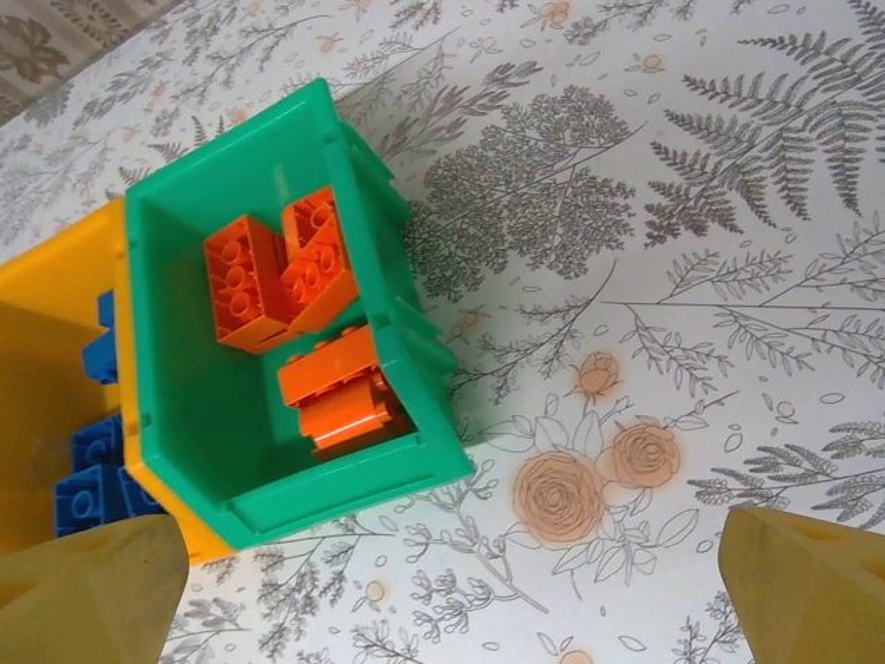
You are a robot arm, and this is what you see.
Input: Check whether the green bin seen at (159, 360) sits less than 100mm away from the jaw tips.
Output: no
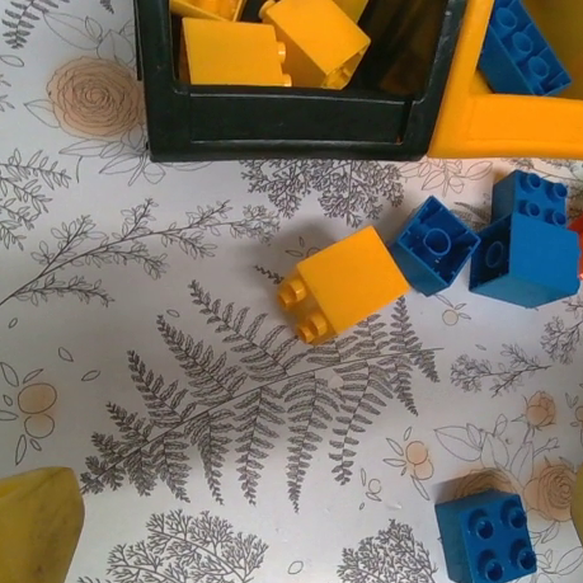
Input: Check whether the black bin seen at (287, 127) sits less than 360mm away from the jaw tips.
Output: yes
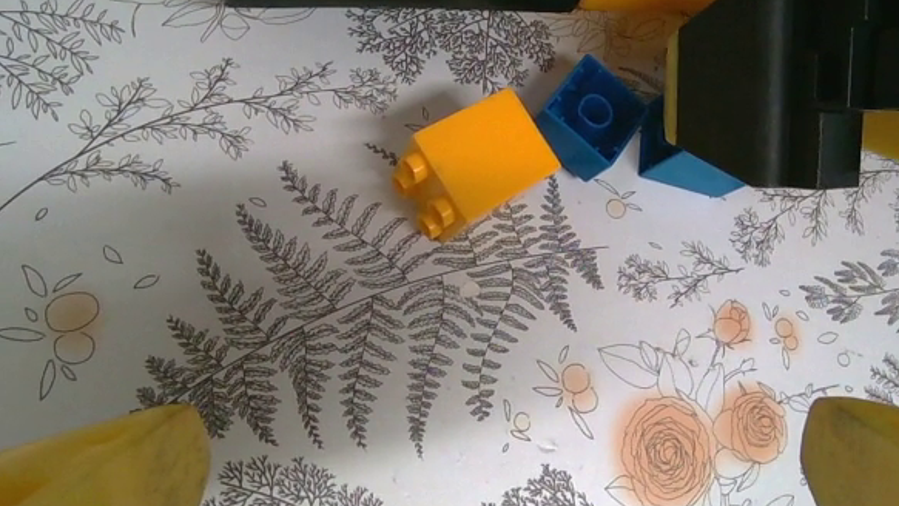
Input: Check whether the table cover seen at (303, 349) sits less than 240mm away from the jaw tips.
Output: yes
